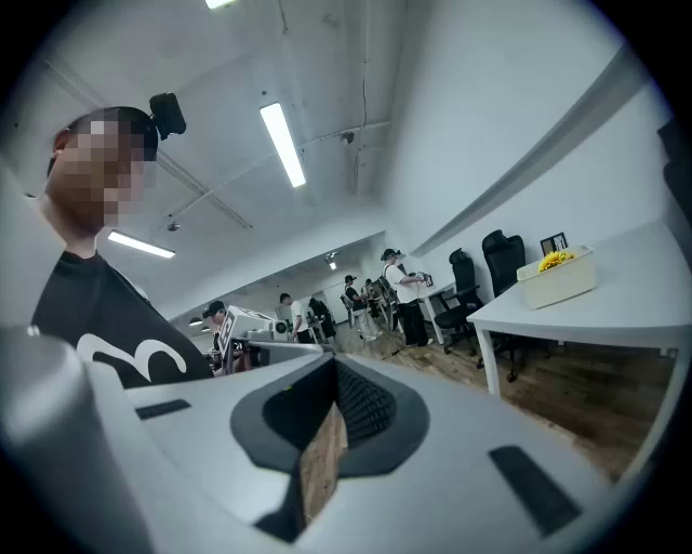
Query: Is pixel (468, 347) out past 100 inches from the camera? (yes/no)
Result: no
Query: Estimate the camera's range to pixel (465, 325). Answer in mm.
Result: 1640
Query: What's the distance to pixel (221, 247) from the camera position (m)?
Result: 3.081
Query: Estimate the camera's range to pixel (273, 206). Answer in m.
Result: 2.882
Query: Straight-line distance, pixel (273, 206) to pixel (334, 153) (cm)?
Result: 152.0
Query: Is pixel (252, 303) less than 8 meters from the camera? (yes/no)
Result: yes
